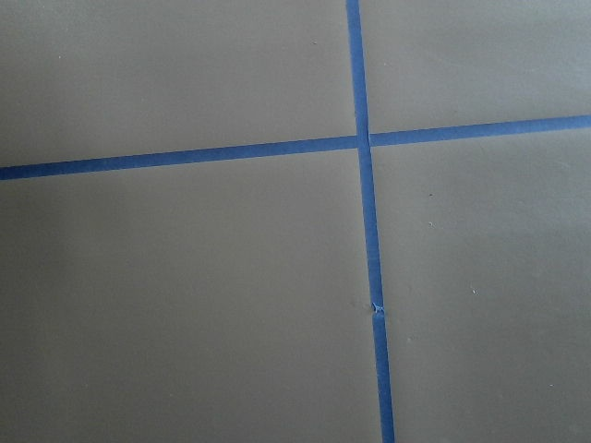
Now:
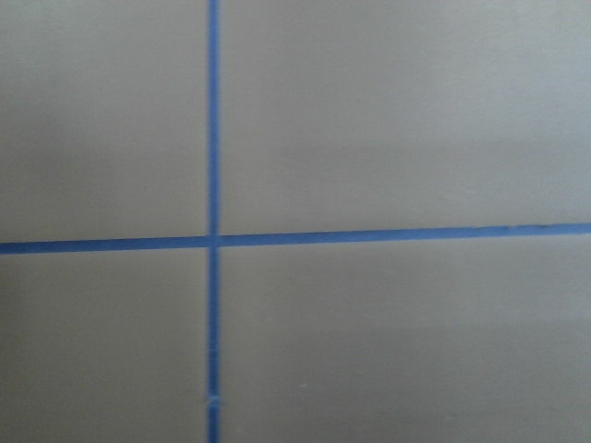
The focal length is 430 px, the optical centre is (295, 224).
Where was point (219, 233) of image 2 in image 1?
[369, 131]
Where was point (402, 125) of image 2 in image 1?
out of view
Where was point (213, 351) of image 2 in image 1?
[374, 259]
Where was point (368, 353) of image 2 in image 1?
[543, 251]
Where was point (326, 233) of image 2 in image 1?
[490, 123]
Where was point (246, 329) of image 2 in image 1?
[407, 234]
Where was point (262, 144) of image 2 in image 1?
[411, 26]
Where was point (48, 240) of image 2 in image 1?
[186, 152]
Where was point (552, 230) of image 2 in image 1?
out of view
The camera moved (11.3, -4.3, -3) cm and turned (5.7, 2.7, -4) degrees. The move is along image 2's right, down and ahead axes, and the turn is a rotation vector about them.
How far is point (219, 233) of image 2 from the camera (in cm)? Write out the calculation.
Same point in image 1: (369, 131)
Lens distortion: small
Without the rotation = (369, 131) rotated by (-5.7, -2.7, 4) degrees = (352, 180)
Disparity in x = 352 - 219 = 133 px
Pixels from centre = 352 - 295 = 57 px
Depth = (focal length * move right - pixels from centre * move ahead) / disparity = (430 * 11.3 - 57 * (-3)) / 133 = (4859 - (-171)) / 133 = 5030 / 133 = 37.8 cm
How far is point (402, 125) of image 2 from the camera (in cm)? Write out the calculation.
Same point in image 1: out of view, so can't triangulate
Estimated depth: about 39.0 cm
